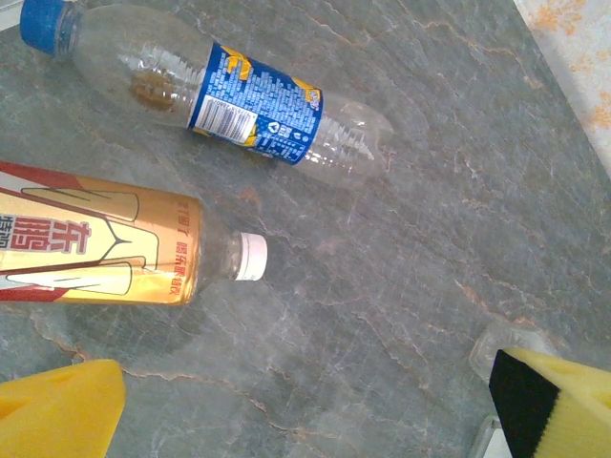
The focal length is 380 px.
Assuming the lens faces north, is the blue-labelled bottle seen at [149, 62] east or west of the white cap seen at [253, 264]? west
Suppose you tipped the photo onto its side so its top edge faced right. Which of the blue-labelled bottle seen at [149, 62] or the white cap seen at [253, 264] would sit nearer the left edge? the white cap
